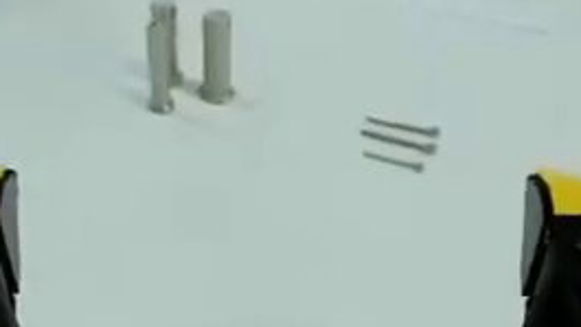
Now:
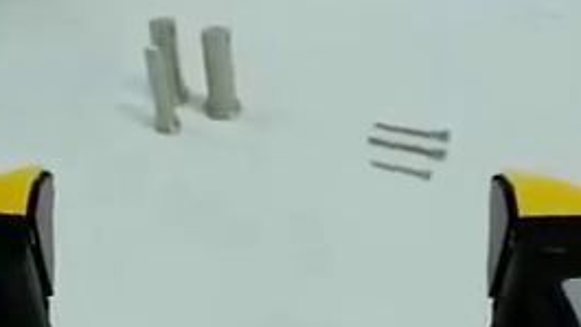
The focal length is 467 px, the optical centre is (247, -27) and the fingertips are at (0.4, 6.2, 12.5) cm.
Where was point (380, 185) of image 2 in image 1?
[373, 178]
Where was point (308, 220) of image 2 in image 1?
[301, 205]
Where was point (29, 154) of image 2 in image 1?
[12, 135]
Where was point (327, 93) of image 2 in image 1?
[320, 86]
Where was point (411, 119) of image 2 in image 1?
[402, 116]
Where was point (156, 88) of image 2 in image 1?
[153, 68]
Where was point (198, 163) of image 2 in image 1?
[190, 146]
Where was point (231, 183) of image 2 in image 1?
[224, 166]
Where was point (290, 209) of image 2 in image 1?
[284, 194]
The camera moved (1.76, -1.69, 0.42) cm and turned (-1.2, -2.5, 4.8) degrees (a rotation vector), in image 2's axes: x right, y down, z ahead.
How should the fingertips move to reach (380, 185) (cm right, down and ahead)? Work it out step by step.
Match in image 1: (373, 178)
Lens distortion: large, but it mostly cancels out here
Without the rotation = (373, 178) rotated by (1.2, 2.5, -4.8) degrees = (410, 157)
Shift in x = 410 - 380 = 30 px
Pixels from centre = 410 - 247 = 163 px
Depth = (focal length * move right - pixels from centre * move ahead) / shift = (467 * 1.76 - 163 * 0.42) / 30 = (821.92 - 68.46) / 30 = 753.46 / 30 = 25.1 cm
Right of the camera ≈ 8.0 cm
Down from the camera ≈ 12.8 cm
Offset = (right, down, depth) - fingertips = (8.0, 12.8, 25.1) - (0.4, 6.2, 12.5) = (7.6, 6.6, 12.6) cm
Between the fingers? no
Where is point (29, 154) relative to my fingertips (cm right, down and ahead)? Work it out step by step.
Match in image 1: (12, 135)
Lens distortion: too large to triangulate
Depth ≈ 28.0 cm
Right of the camera ≈ -15.1 cm
Down from the camera ≈ 12.6 cm
Offset = (right, down, depth) - fingertips = (-15.1, 12.6, 28.0) - (0.4, 6.2, 12.5) = (-15.5, 6.4, 15.5) cm
Between the fingers? no
